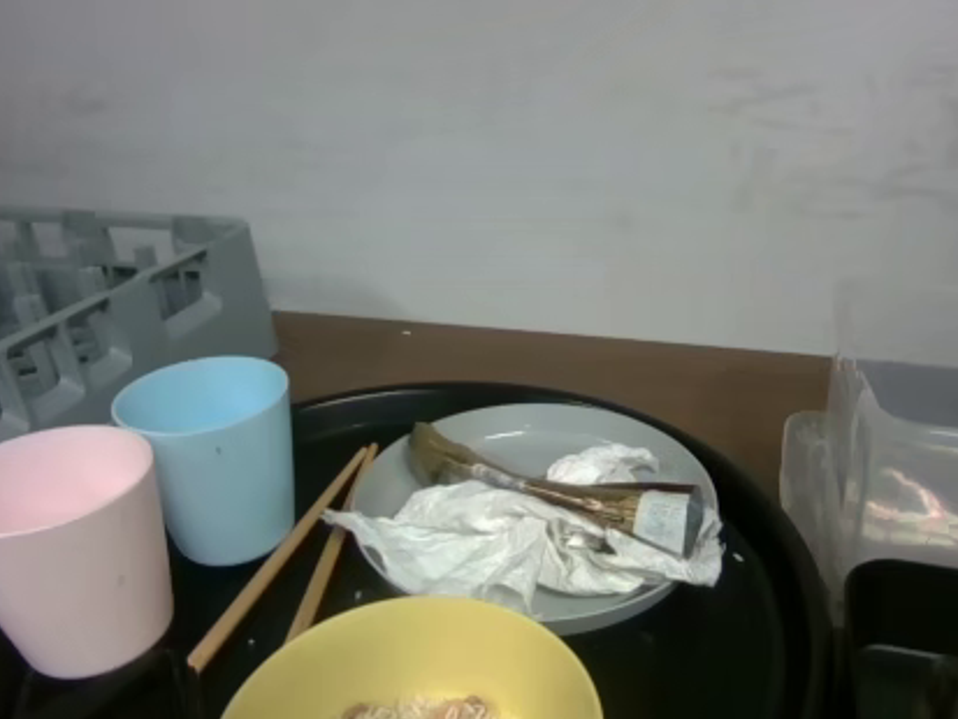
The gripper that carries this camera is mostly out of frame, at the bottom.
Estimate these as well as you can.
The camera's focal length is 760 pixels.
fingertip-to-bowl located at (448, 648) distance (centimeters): 20.5
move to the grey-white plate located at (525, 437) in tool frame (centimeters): left by 1.9 / down by 13.5 / forward by 34.8
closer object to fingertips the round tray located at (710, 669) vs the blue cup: round tray
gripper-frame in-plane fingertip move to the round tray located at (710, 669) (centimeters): right by 6.5 / down by 15.5
